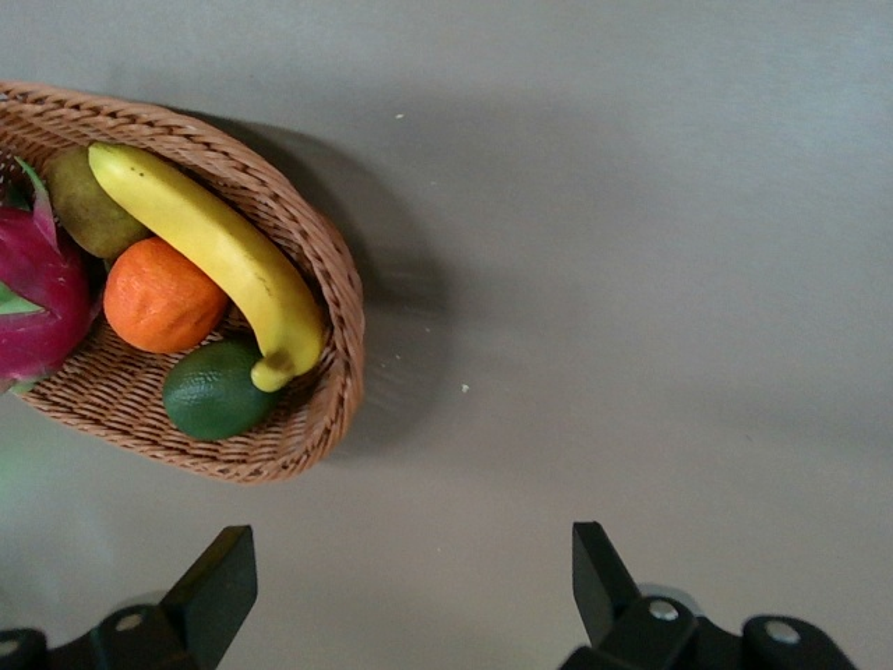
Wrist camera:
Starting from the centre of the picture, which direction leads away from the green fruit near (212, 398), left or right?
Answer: right
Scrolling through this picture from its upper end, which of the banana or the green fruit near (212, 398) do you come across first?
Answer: the banana
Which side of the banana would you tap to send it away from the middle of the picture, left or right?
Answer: right
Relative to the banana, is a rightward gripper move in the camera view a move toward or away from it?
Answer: away from
